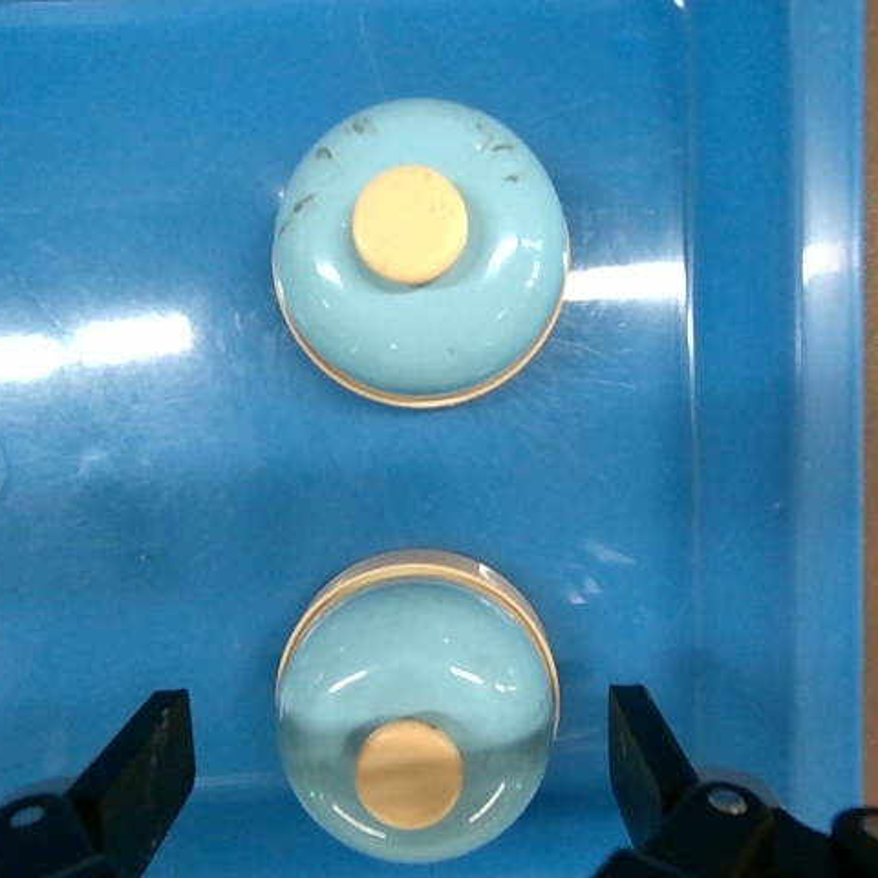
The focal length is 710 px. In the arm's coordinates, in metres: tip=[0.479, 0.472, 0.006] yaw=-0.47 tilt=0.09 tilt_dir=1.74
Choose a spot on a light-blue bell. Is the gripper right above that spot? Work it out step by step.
Light-blue bell: at (416, 706)
Where the gripper would land: (400, 699)
Offset right in the picture ≈ 0.006 m
Offset up in the picture ≈ 0.012 m
Picture right, in the arm's axes = (cos(yaw), sin(yaw)) = (cos(-0.47), sin(-0.47)) = (0.892, -0.453)
Picture up, in the arm's axes = (-sin(yaw), cos(yaw)) = (0.453, 0.892)
Move = offset right × picture right + offset up × picture up = 0.006 × (0.892, -0.453) + 0.012 × (0.453, 0.892) = (0.011, 0.008) m
Goal = tip + move = (0.479, 0.472) + (0.011, 0.008) = (0.490, 0.480) m
Distance to move = √(0.011² + 0.008²) = 0.014 m
Lined up (within 0.02 m)? 0.014 < 0.02, so yes
